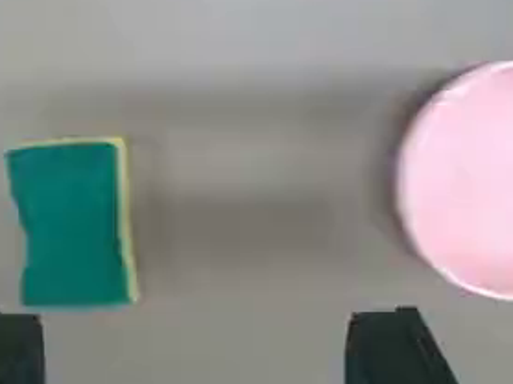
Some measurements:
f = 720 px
<question>i need the depth for the sponge @ <71, 222>
(Unit: centimeters)</question>
<answer>43.5</answer>
<question>Would a 4 cm slot accommodate the sponge @ <71, 222> widthwise? Write 1 for yes and 0 for no.</question>
<answer>0</answer>
<question>Give me a length estimate for the sponge @ <71, 222>. (Unit: centimeters)</question>
<answer>10.5</answer>
